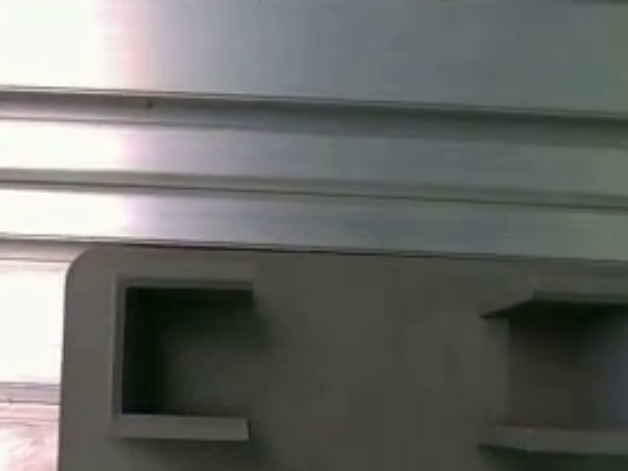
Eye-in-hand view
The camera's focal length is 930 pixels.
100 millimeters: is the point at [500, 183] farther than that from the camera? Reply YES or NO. YES
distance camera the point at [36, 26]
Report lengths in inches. 10.1
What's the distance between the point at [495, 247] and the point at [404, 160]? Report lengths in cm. 3.4
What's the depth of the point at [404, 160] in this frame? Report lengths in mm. 261
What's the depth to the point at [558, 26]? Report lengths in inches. 10.6
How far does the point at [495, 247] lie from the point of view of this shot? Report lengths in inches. 10.2
